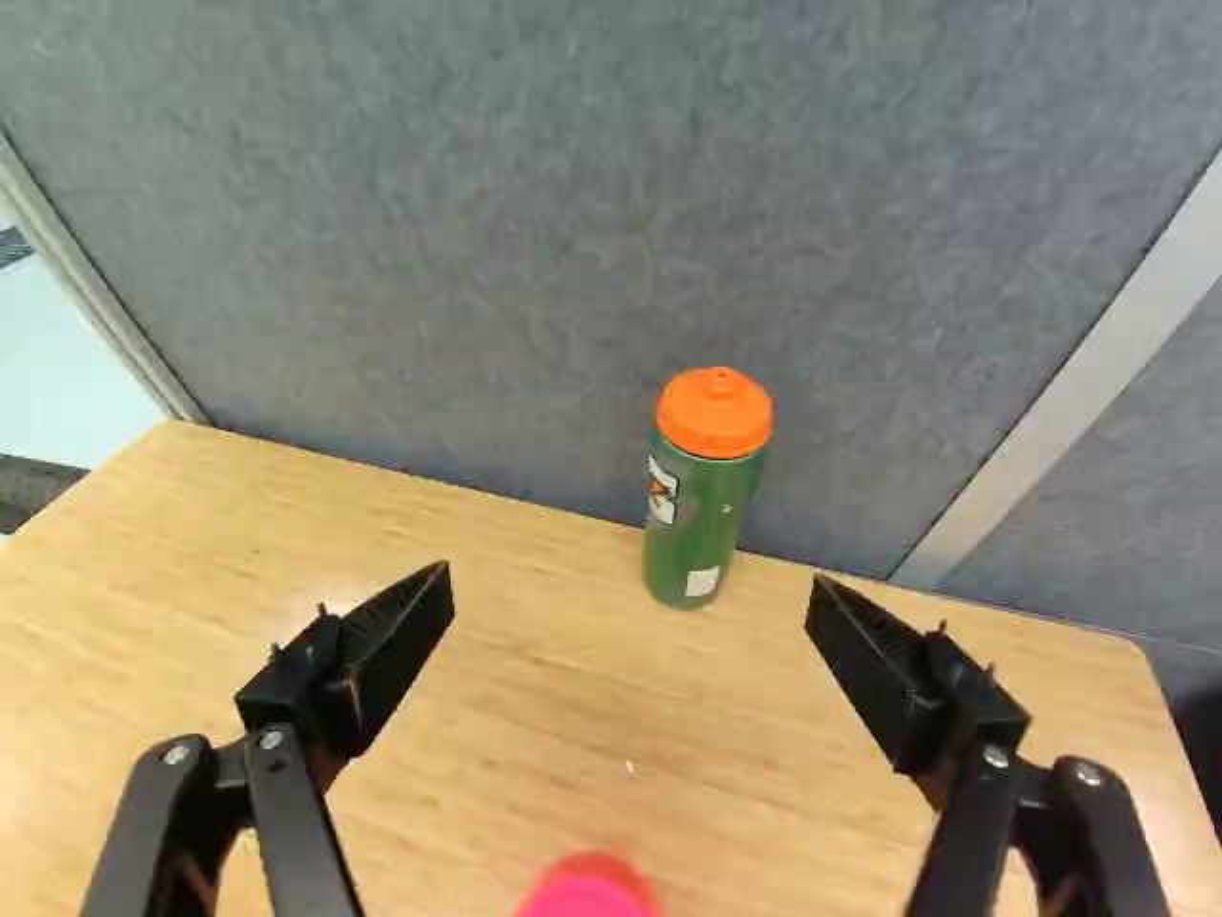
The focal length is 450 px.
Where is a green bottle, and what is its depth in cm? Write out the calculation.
Location: (699, 526)
Edges: (649, 481), (751, 494)
Size in pixels = √((751 - 649)² + (494 - 481)²) = 103 px
Actual size ≈ 6.7 cm
Depth = focal length × actual size / size in pixels = 450 × 6.7 / 103 = 29.3 cm
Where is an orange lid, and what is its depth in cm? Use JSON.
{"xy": [715, 413], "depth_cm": 26.3}
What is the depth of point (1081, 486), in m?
0.33
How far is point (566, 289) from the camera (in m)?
0.33
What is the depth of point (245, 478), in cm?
49.5
